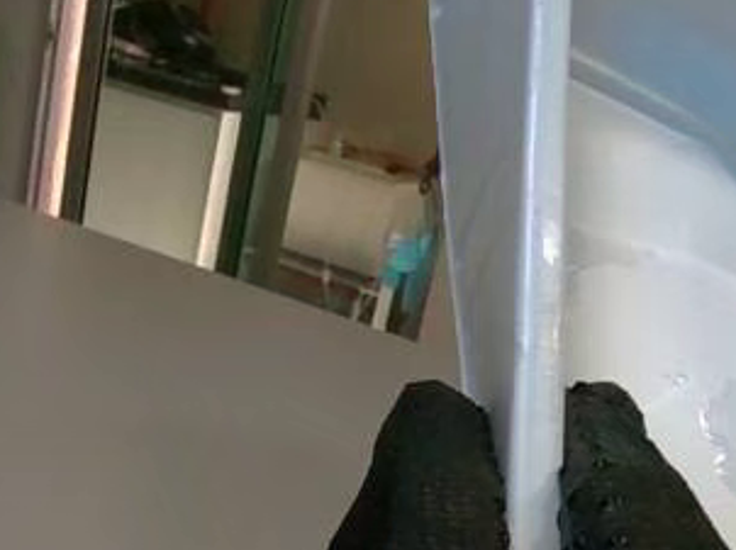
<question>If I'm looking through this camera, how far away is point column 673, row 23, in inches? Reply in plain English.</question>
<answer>Looking through the camera, point column 673, row 23 is about 6.6 inches away.</answer>
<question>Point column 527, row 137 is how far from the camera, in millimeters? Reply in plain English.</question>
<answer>From the viewpoint of this photo, point column 527, row 137 is 96 millimeters away.</answer>
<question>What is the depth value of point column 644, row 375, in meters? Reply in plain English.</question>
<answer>From where the picture was taken, point column 644, row 375 is about 0.148 meters away.</answer>
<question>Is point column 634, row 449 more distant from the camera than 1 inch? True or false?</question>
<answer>True</answer>
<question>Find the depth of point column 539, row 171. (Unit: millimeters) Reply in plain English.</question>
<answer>Point column 539, row 171 has a depth from the camera of 94 millimeters.</answer>
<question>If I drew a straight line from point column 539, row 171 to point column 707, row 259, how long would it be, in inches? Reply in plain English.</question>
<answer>Taking depth into account, point column 539, row 171 and point column 707, row 259 are 3.4 inches apart.</answer>
